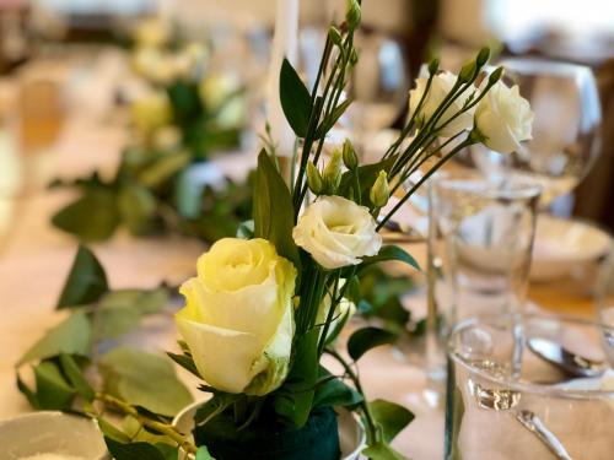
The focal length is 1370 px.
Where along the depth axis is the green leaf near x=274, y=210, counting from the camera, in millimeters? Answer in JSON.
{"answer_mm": 603}

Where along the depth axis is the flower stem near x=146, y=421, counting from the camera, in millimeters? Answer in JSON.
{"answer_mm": 671}

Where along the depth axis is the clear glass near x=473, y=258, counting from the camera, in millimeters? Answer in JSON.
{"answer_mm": 837}

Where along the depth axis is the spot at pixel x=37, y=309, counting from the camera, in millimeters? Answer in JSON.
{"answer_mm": 937}

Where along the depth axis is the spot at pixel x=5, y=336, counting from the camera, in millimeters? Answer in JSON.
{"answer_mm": 885}

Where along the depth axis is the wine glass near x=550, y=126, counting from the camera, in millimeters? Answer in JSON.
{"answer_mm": 952}

